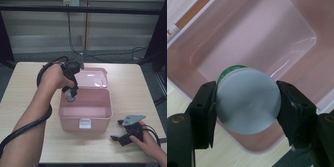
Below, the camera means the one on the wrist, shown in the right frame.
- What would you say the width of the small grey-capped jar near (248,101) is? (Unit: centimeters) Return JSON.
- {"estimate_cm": 3.9}
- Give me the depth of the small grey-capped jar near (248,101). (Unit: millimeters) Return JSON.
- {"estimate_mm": 91}
